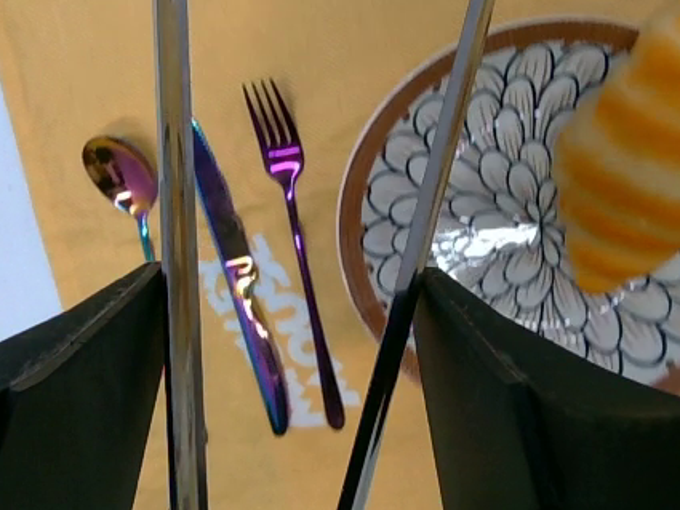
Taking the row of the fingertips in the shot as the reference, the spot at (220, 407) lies below it.
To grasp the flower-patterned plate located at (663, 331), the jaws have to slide right.
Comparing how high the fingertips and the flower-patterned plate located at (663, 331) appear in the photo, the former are higher.
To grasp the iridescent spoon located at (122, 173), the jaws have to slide left.
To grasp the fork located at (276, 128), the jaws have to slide left.
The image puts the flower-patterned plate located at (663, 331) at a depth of 31.4 cm.
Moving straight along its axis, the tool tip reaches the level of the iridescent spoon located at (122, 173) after 15.5 cm.
